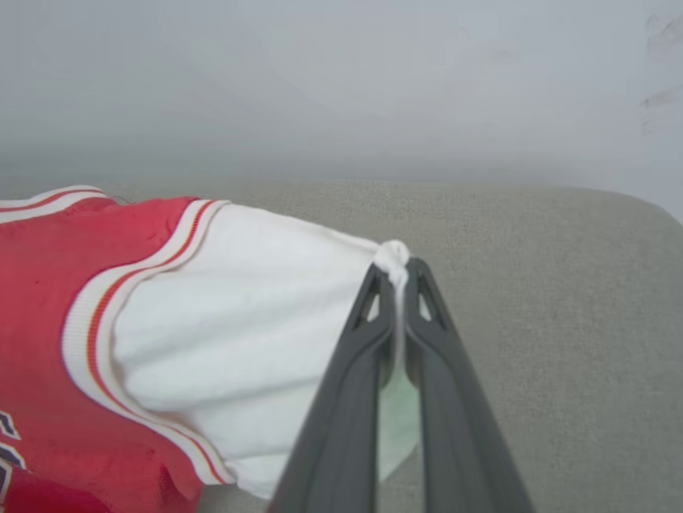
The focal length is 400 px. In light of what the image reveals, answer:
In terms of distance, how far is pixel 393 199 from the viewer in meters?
0.394

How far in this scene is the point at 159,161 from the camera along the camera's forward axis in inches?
25.10

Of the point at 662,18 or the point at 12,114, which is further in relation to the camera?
the point at 12,114

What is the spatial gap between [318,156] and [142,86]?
0.795ft

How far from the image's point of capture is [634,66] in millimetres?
401

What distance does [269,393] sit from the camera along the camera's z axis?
126mm

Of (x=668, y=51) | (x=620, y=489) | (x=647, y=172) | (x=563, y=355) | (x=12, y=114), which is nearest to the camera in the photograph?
(x=620, y=489)

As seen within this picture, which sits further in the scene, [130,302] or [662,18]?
[662,18]

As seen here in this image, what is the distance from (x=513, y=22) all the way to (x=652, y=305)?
0.321 meters

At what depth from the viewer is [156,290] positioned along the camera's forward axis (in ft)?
0.429

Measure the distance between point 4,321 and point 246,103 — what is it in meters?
0.445

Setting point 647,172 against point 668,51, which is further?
point 647,172

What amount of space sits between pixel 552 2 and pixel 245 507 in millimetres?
513

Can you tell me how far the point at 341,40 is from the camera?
1.448 ft

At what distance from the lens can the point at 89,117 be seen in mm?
587

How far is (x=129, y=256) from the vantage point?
0.144 m

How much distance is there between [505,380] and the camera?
0.271 meters

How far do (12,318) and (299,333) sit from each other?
10.3cm

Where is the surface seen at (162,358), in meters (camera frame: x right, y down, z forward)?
(-0.056, 0.032, 0.131)

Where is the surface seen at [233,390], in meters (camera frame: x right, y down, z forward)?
(-0.033, 0.041, 0.127)

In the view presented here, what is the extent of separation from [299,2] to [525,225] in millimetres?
335

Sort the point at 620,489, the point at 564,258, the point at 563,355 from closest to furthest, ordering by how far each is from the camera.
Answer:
the point at 620,489
the point at 563,355
the point at 564,258

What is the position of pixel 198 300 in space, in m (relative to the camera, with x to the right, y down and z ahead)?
(-0.043, 0.013, 0.126)
